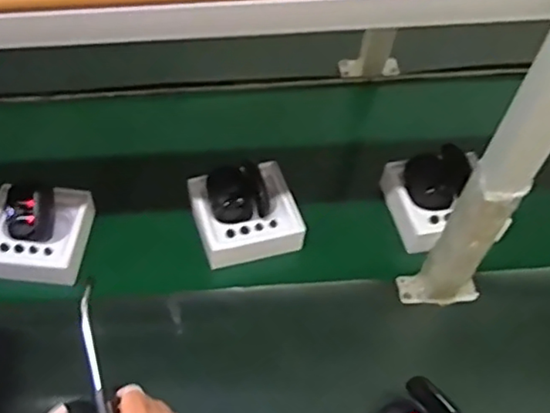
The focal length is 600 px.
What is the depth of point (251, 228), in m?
0.842
